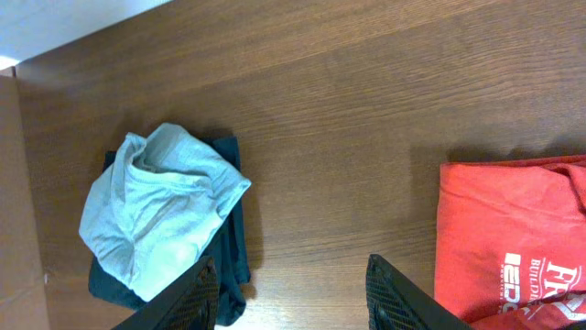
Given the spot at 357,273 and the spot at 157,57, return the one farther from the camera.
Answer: the spot at 157,57
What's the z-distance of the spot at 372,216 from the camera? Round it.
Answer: 38 centimeters
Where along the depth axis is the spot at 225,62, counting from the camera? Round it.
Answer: 44 centimeters
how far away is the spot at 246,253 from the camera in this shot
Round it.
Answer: 43 centimeters
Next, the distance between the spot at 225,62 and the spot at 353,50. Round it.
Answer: 19 centimeters
